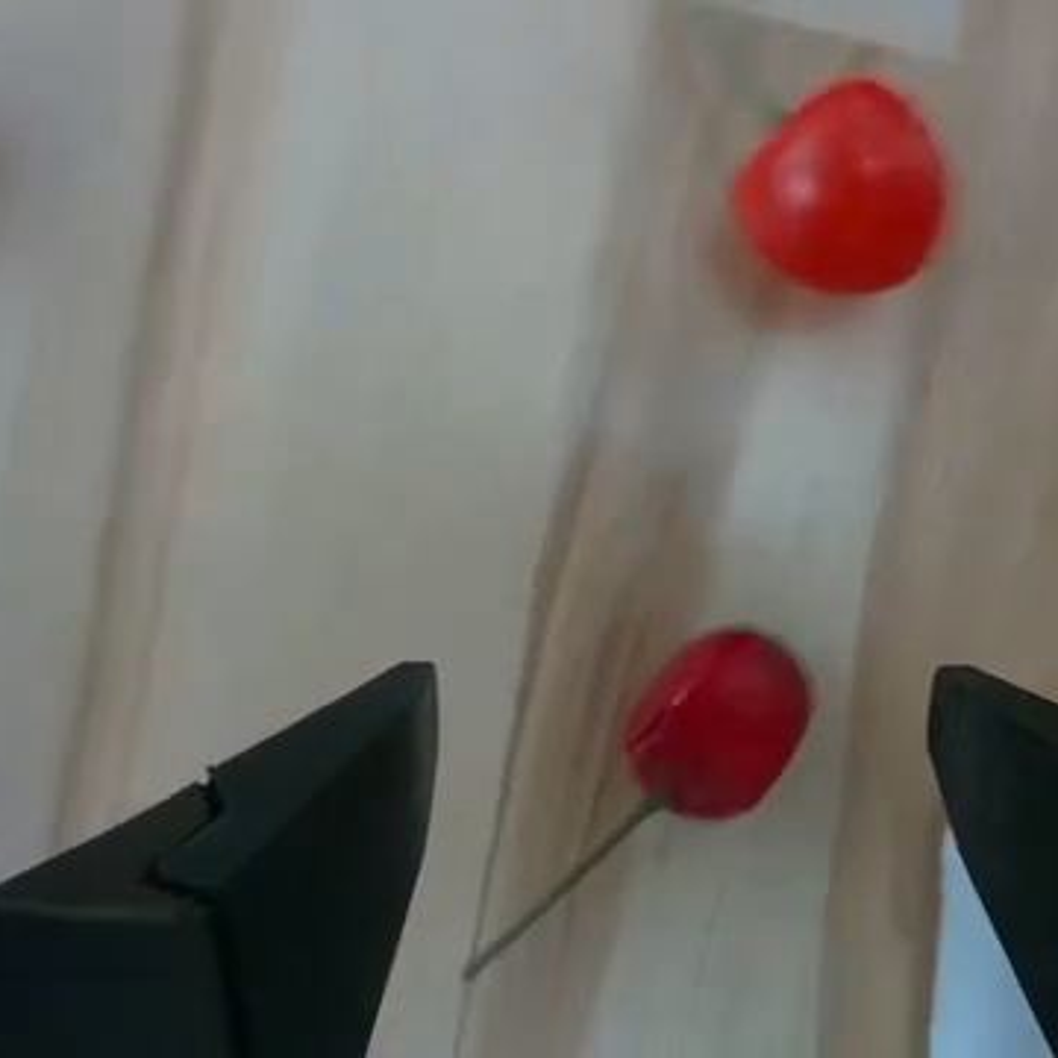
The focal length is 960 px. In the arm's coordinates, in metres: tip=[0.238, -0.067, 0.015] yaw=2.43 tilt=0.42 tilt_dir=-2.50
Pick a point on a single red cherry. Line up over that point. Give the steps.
Single red cherry: pixel (718, 721)
Going straight down, the gripper lands at: (679, 698)
Error right in the image ≈ 0.005 m
Error up in the image ≈ -0.002 m
Image right, in the arm's axes = (cos(yaw), sin(yaw)) = (cos(2.43), sin(2.43)) = (-0.757, 0.653)
Image up, in the arm's axes = (-sin(yaw), cos(yaw)) = (-0.653, -0.757)
Move = error right · image right + error up · image up = 0.005 · (-0.757, 0.653) + (-0.002) · (-0.653, -0.757) = (-0.002, 0.005) m
Goal = tip + move = (0.238, -0.067) + (-0.002, 0.005) = (0.236, -0.062) m
Length of the move = √((-0.002)² + 0.005²) = 0.005 m
Lined up already (within 0.02 m)? 0.005 < 0.02, so yes
